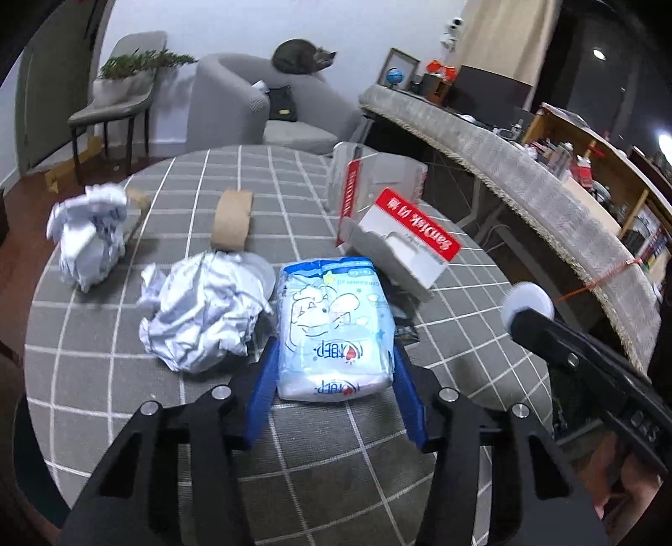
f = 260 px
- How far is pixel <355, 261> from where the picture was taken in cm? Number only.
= 14.0
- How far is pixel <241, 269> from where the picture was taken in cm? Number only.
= 12.3
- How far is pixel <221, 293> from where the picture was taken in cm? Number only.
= 10.3
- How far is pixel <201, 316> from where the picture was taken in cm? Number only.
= 9.3
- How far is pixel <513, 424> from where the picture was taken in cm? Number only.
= 5.6
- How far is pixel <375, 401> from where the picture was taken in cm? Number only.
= 13.0
